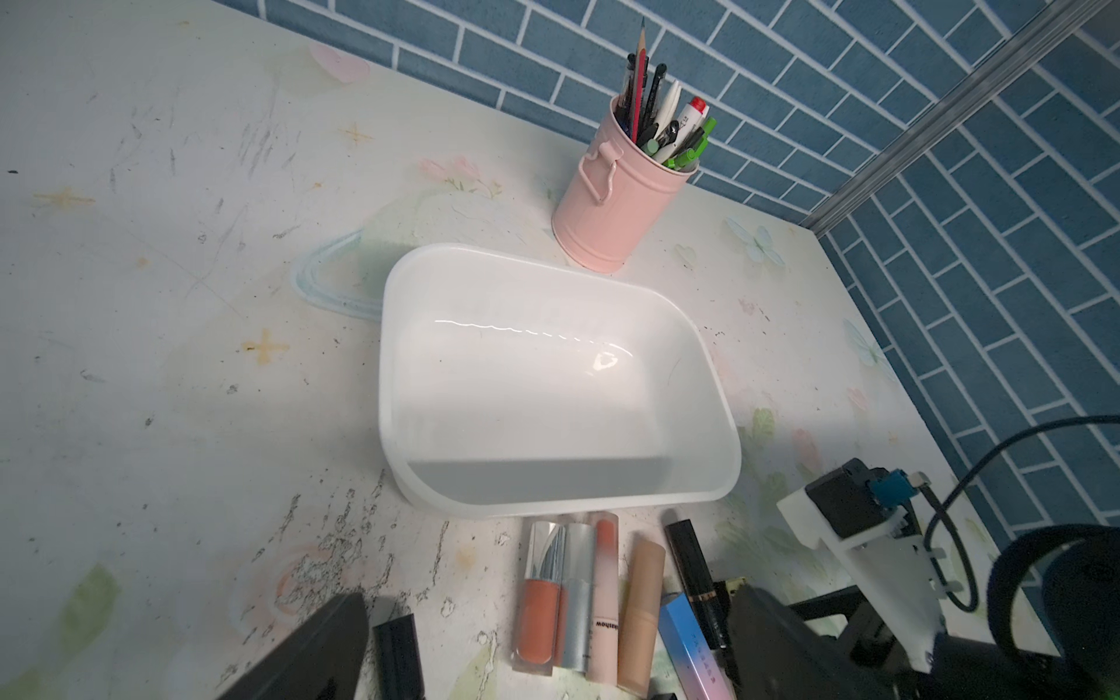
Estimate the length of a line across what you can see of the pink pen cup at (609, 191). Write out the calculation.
Actual size ~ 11.4 cm
Opposite edges: (564, 250), (641, 150)
Size in pixels = sqrt((641 - 564)**2 + (250 - 150)**2) = 126 px
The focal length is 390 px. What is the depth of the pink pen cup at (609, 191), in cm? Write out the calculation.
Depth = focal length * actual size / size in pixels = 390 * 11.4 / 126 = 35.3 cm
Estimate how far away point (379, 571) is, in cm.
21.4
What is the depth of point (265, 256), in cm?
26.5
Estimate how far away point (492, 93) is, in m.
0.481
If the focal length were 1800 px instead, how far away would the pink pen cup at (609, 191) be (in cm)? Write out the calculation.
Depth = focal length * actual size / size in pixels = 1800 * 11.4 / 126 = 162.9 cm
